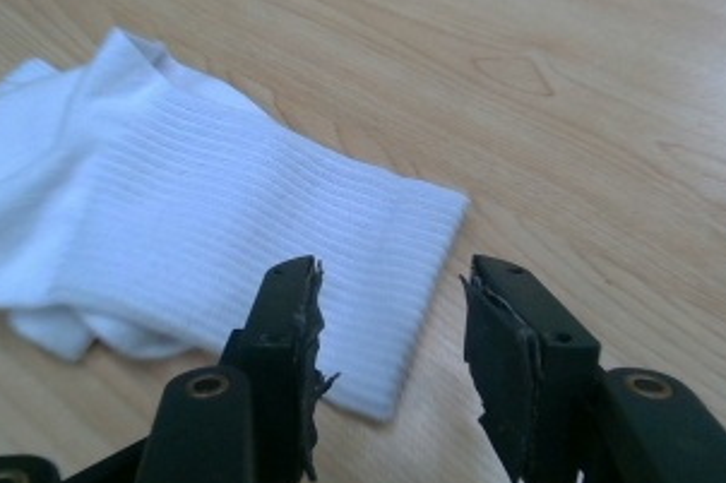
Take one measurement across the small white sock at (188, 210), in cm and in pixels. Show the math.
Actual size ~ 9.0 cm
Edges: (120, 350), (240, 106)
Size in pixels = sqrt((240 - 120)**2 + (350 - 106)**2) = 272 px
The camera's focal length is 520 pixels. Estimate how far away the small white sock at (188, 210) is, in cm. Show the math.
Depth = focal length * actual size / size in pixels = 520 * 9.0 / 272 = 17.2 cm
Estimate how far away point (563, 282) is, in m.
0.151
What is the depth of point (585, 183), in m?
0.164
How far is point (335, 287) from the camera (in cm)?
15.1
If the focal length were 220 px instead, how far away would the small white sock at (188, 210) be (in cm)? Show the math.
Depth = focal length * actual size / size in pixels = 220 * 9.0 / 272 = 7.3 cm
